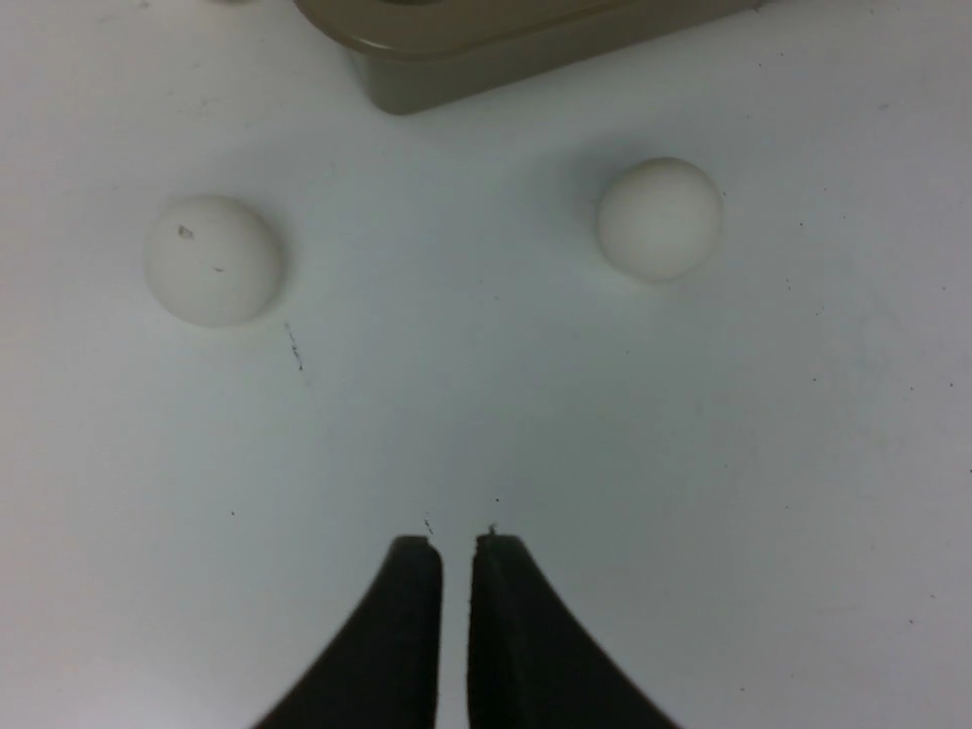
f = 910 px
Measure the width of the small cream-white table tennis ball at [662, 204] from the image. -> around 4 cm
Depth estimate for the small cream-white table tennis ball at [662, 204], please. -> around 29 cm
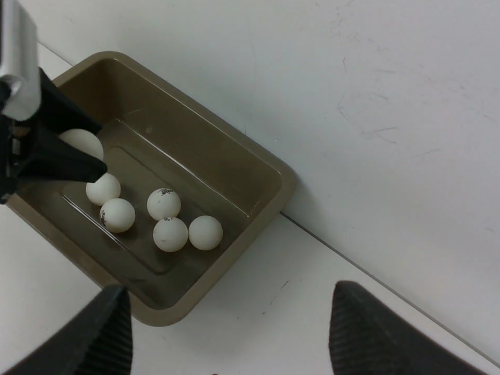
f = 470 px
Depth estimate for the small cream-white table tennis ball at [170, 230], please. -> around 52 cm
